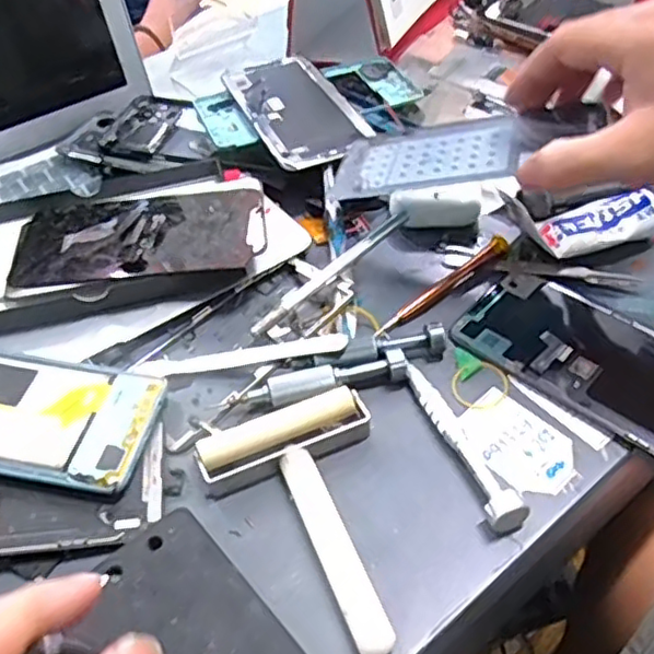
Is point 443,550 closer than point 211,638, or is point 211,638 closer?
point 211,638

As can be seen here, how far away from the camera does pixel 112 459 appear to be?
0.329 m

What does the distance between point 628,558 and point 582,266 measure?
31.3cm

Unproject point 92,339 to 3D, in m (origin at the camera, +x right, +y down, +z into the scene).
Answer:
(-0.131, 0.007, 0.388)

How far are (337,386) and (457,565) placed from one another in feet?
0.343

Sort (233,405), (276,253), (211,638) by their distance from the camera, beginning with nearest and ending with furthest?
(211,638), (233,405), (276,253)

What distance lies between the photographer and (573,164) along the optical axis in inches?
12.41

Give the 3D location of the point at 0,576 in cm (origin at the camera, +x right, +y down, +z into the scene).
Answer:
(-14.6, 11.2, 31.0)

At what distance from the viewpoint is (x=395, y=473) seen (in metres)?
0.336

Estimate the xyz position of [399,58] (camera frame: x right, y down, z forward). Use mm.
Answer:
(60, -221, 570)

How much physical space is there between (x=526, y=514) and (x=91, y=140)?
1.320 ft

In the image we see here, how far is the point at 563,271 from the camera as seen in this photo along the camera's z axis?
41.2 centimetres

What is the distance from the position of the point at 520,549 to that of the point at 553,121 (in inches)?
9.14

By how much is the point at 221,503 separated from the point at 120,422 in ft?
0.214

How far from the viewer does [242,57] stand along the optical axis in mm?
642

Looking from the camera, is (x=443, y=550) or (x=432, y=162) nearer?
(x=443, y=550)

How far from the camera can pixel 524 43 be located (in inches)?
22.20

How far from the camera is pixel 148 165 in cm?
48.9

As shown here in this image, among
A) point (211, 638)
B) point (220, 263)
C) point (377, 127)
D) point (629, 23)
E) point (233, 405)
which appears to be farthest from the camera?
point (377, 127)

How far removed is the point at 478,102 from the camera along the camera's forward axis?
0.505 metres

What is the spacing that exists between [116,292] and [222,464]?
13.0cm

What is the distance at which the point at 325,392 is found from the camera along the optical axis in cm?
35.5

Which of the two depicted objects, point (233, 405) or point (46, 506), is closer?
point (46, 506)
